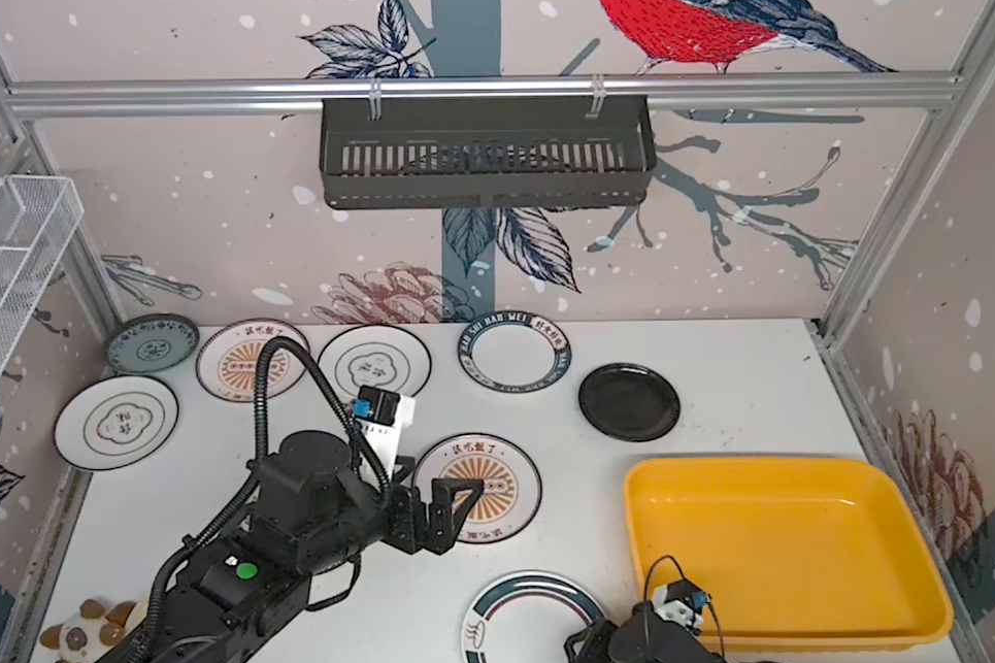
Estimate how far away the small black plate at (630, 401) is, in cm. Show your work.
Edge pixels: (584, 378), (677, 424)
Real size: about 14.9 cm
Size in the image = sqrt((677 - 584)^2 + (424 - 378)^2) = 104 px
Focal length: about 750 px
Distance = focal length * real size / size in the image = 750 * 14.9 / 104 = 107.5 cm
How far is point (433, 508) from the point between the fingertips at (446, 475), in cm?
9.9
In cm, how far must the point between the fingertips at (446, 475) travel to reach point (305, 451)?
20.7
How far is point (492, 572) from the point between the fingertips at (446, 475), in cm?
24.2
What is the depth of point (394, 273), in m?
1.195
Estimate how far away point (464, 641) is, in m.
0.882
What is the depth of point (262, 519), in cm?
58.7
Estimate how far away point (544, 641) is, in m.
0.897
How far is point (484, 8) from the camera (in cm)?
89.8
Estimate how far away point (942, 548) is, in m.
1.013
